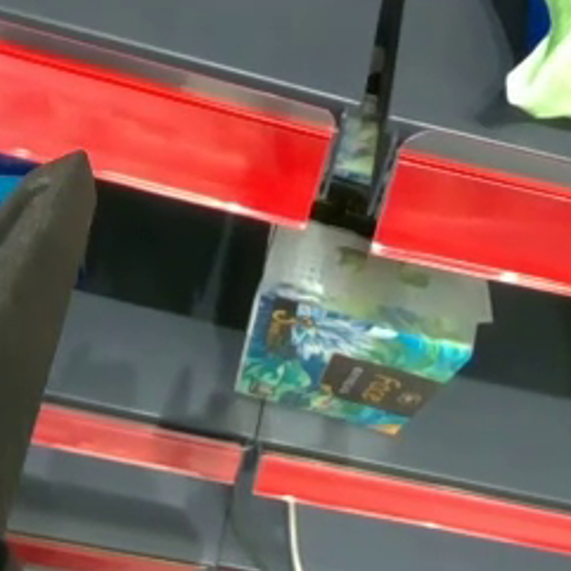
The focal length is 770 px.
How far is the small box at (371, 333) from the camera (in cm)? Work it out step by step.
Physical size ≈ 13.7 cm
Edge pixels: (257, 302), (467, 360)
Size in pixels = √((467 − 257)² + (360 − 302)²) = 218 px
Distance = focal length × physical size / size in pixels = 770 × 13.7 / 218 = 48.4 cm
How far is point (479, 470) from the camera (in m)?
0.638
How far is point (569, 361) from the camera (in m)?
0.698
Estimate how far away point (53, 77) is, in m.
0.249
